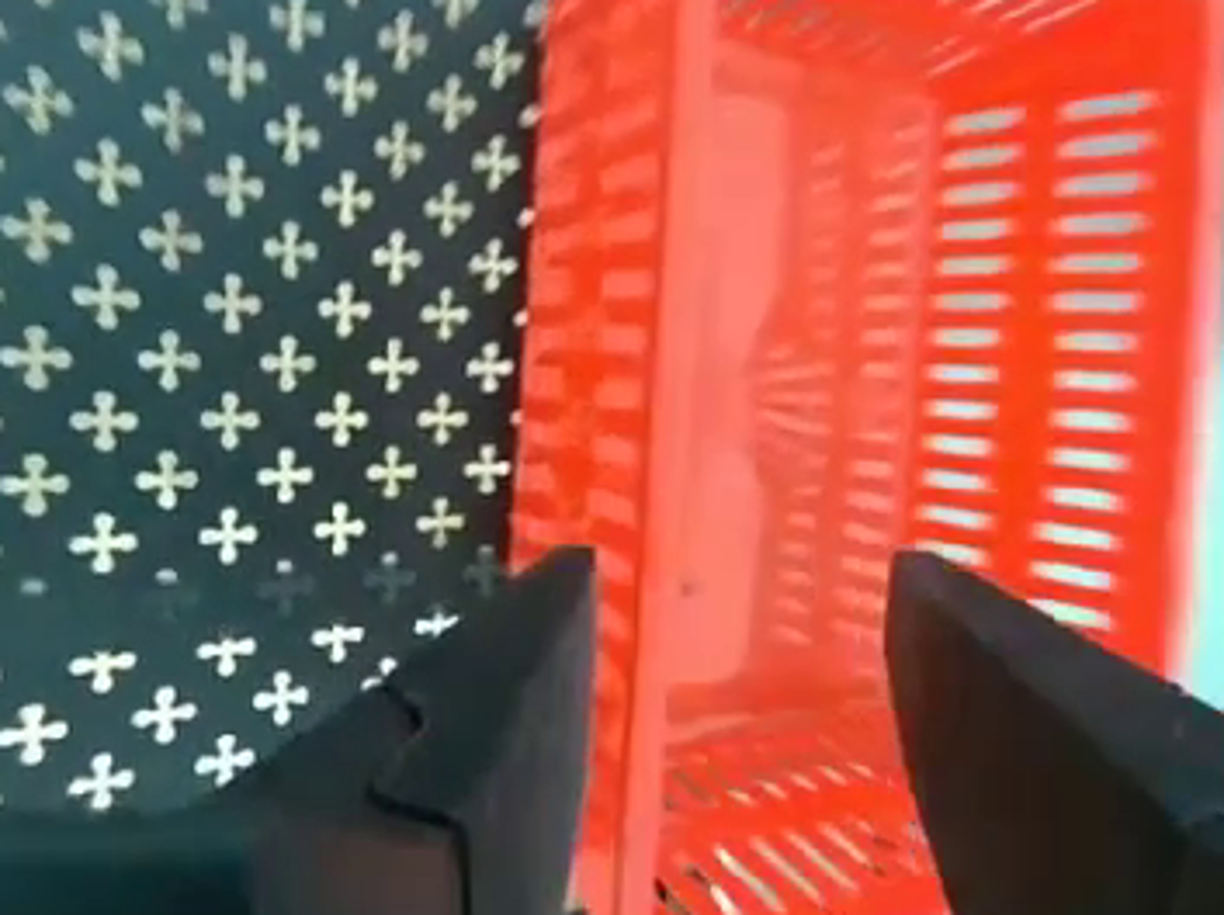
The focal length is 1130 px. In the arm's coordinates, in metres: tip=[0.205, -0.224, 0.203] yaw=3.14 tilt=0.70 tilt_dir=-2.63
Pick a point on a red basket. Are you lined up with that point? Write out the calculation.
Red basket: pixel (868, 362)
Spot straight below the gripper: (433, 504)
Offset right in the picture ~ 0.095 m
Offset up in the picture ~ 0.021 m
Picture right, in the arm's axes = (cos(yaw), sin(yaw)) = (cos(3.14), sin(3.14)) = (-1.000, 0.002)
Picture up, in the arm's axes = (-sin(yaw), cos(yaw)) = (-0.002, -1.000)
Move = offset right * picture right + offset up * picture up = 0.095 * (-1.000, 0.002) + 0.021 * (-0.002, -1.000) = (-0.095, -0.021) m
Goal = tip + move = (0.205, -0.224) + (-0.095, -0.021) = (0.110, -0.245) m
Length of the move = sqrt((-0.095)**2 + (-0.021)**2) = 0.097 m
Lined up (within 0.02 m)? 0.097 >= 0.02, so no
